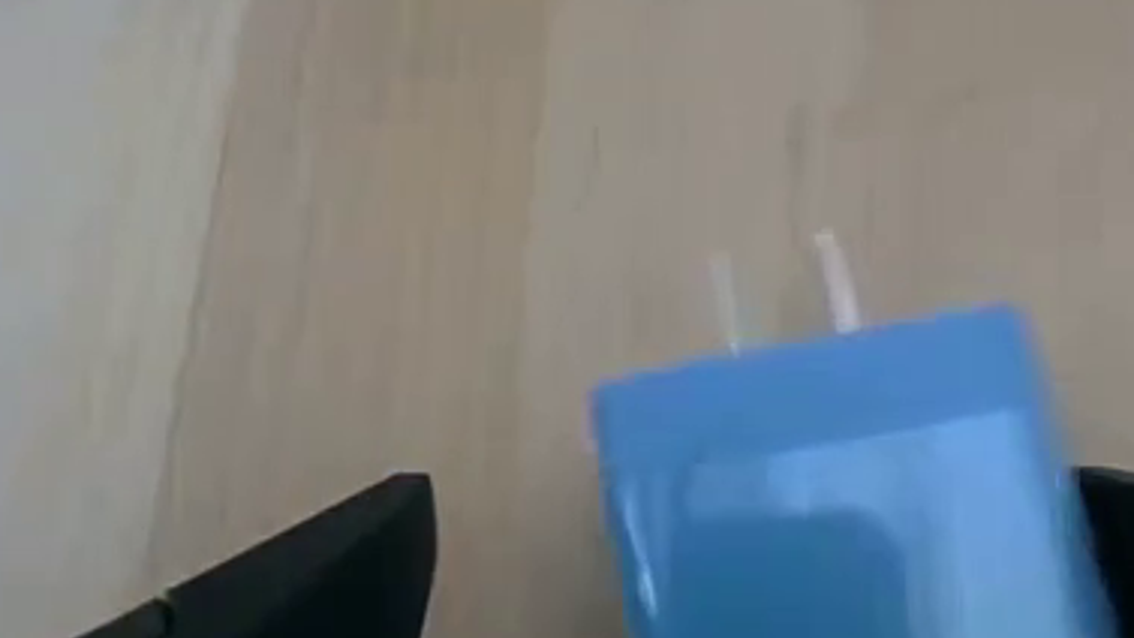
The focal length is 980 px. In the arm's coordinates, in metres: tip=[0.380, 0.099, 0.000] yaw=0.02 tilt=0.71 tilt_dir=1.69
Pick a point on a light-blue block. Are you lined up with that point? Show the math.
Light-blue block: pixel (867, 579)
Spot straight below the gripper: (762, 515)
Error right in the picture ~ 0.009 m
Error up in the picture ~ -0.009 m
Picture right, in the arm's axes = (cos(yaw), sin(yaw)) = (cos(0.02), sin(0.02)) = (1.000, 0.020)
Picture up, in the arm's axes = (-sin(yaw), cos(yaw)) = (-0.020, 1.000)
Move = error right * picture right + error up * picture up = 0.009 * (1.000, 0.020) + (-0.009) * (-0.020, 1.000) = (0.009, -0.009) m
Goal = tip + move = (0.380, 0.099) + (0.009, -0.009) = (0.389, 0.090) m
Length of the move = sqrt(0.009**2 + (-0.009)**2) = 0.013 m
Lined up (within 0.02 m)? 0.013 < 0.02, so yes
